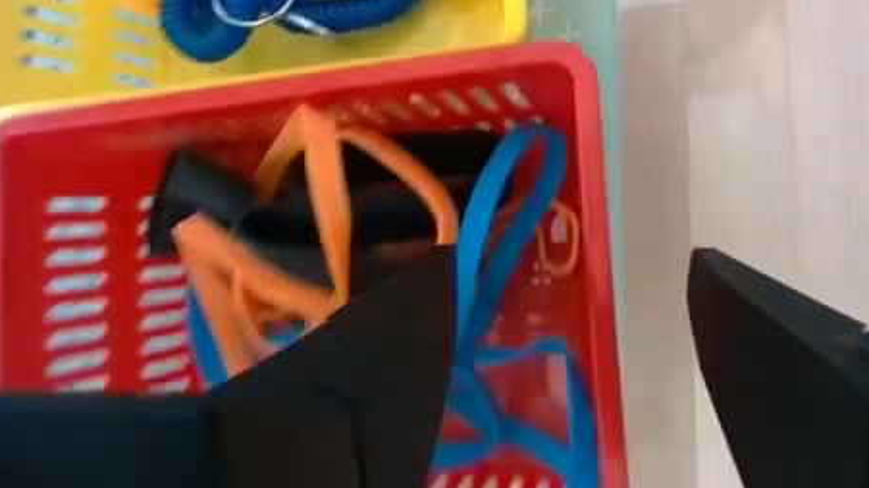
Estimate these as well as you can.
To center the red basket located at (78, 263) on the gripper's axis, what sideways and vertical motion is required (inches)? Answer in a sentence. Aligning the claw with the red basket located at (78, 263) in the gripper's frame takes 5.0 inches left and 1.0 inches down.
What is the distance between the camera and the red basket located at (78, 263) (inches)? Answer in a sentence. The red basket located at (78, 263) is at a depth of 6.5 inches.
